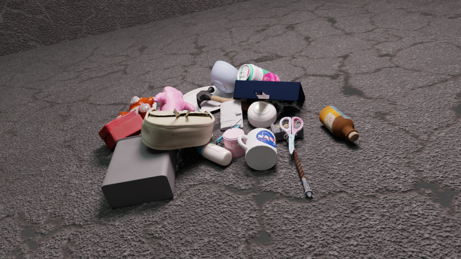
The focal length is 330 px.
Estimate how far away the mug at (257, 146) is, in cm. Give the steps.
Opposite edges: (252, 129), (268, 169)
Real span ≈ 12.5 cm
Apparent span = √((268 − 252)² + (169 − 129)²) = 43 px
Depth = focal length × real span / apparent span = 330 × 12.5 / 43 = 95.9 cm
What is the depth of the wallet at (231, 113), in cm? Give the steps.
Opposite edges: (231, 100), (231, 128)
Real span ≈ 10.1 cm
Apparent span = 128 − 100 = 28 px
Depth = focal length × real span / apparent span = 330 × 10.1 / 28 = 119.0 cm
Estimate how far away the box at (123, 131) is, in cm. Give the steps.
Opposite edges: (103, 140), (140, 116)
Real span ≈ 15.6 cm
Apparent span = √((140 − 103)² + (140 − 116)²) = 44 px
Depth = focal length × real span / apparent span = 330 × 15.6 / 44 = 117.0 cm
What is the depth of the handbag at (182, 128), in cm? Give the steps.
Opposite edges: (141, 128), (212, 132)
Real span ≈ 22.0 cm
Apparent span = √((212 − 141)² + (132 − 128)²) = 71 px
Depth = focal length × real span / apparent span = 330 × 22.0 / 71 = 102.3 cm
